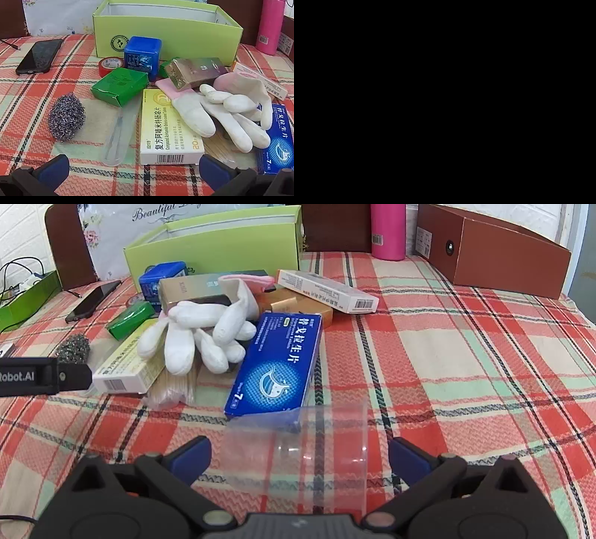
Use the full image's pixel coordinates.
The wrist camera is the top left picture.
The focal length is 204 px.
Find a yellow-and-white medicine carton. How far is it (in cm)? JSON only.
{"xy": [168, 129], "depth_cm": 22.3}
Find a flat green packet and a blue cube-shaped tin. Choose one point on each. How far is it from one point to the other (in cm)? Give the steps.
Flat green packet: pixel (120, 86), depth ≈ 28.0 cm
Blue cube-shaped tin: pixel (142, 56), depth ≈ 30.7 cm
Difference across the image ≈ 5.7 cm
Depth difference = 30.7 - 28.0 = 2.7 cm
Distance = √(difference across the image² + depth difference²) = √(5.7² + 2.7²) = 6.3 cm
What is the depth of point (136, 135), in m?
0.250
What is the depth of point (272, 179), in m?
0.077
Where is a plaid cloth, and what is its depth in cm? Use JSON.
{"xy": [0, 96], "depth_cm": 29.9}
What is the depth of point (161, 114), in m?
0.246
